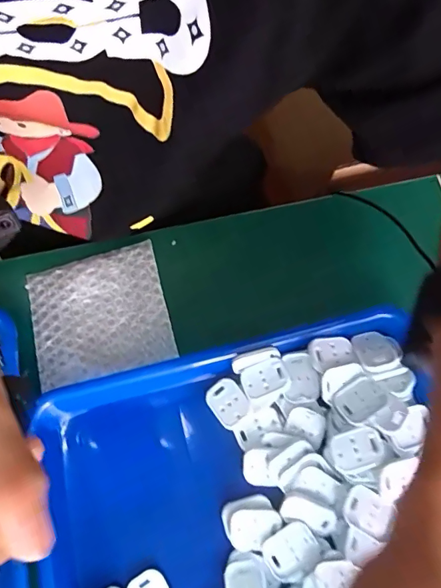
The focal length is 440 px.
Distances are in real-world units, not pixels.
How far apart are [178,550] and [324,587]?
0.362 feet

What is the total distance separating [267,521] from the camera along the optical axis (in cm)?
33.9

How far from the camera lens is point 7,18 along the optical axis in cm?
21.8

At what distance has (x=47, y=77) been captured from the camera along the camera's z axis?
28.2 cm

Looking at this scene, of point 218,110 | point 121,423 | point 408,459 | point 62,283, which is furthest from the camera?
point 62,283

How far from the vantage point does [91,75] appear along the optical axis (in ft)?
0.940

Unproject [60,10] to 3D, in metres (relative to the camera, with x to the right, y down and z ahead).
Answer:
(-0.080, -0.142, 0.220)

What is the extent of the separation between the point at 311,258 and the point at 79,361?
0.234 m

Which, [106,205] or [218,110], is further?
[106,205]

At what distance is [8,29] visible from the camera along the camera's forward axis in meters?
0.228

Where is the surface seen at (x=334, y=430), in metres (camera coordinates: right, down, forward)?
(0.091, 0.110, 0.354)

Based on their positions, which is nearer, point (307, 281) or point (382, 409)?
point (382, 409)

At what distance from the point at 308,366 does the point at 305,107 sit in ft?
0.931

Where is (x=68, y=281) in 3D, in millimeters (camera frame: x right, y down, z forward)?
(-144, -12, 416)

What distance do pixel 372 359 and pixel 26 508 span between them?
0.898 ft

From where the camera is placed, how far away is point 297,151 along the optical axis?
499 mm

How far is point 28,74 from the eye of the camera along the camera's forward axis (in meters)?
0.277

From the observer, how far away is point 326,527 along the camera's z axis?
33.3 centimetres

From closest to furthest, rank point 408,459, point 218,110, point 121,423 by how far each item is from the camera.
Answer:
point 218,110, point 408,459, point 121,423

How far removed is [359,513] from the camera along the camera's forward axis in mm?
328

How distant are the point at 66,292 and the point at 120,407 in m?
0.122

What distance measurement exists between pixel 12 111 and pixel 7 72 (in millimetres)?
49
